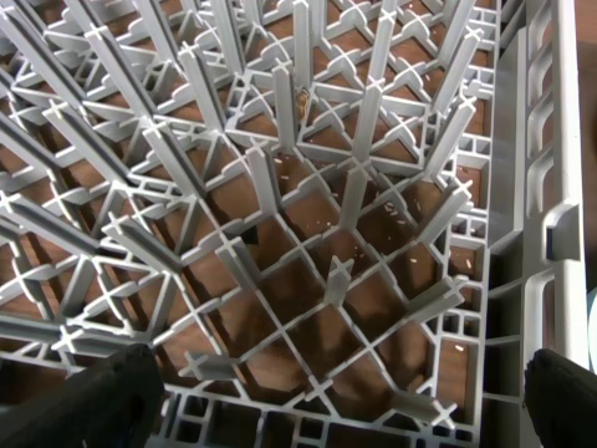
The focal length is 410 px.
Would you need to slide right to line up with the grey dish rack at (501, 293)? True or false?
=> True.
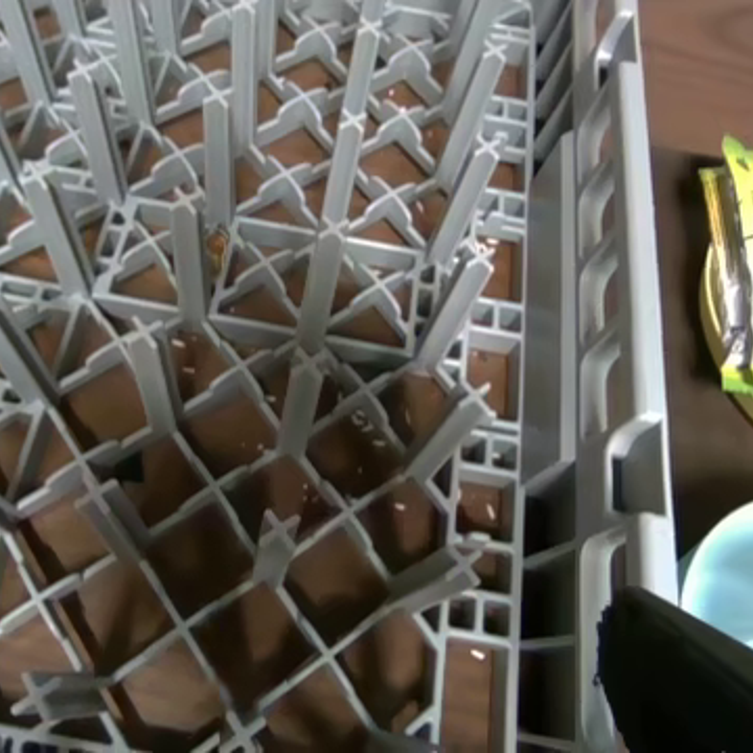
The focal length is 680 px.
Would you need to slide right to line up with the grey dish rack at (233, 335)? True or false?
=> False.
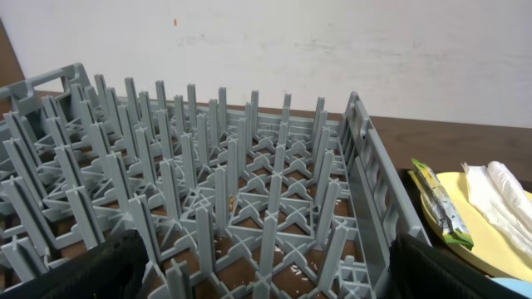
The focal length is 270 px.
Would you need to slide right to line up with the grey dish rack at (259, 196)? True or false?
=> False.
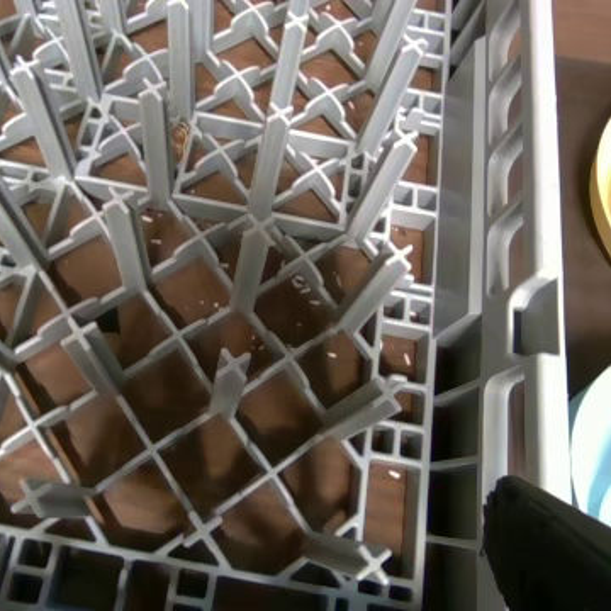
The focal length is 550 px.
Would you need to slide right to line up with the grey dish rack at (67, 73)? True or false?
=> False.
